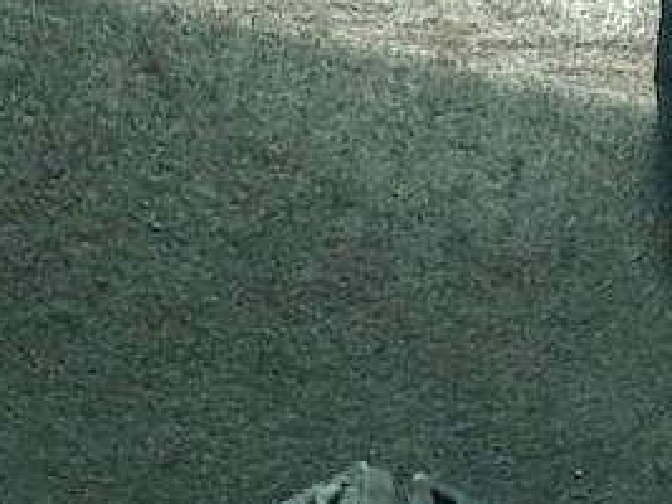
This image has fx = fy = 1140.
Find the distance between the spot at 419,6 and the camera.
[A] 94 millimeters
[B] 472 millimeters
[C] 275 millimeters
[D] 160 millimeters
[C]
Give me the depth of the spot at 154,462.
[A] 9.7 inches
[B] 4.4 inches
[A]
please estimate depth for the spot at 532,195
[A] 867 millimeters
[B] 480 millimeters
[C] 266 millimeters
[C]
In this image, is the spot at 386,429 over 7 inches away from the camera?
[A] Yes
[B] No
[A]
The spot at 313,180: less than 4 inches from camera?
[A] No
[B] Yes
[A]
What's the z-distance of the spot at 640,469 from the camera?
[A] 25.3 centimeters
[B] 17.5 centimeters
[A]
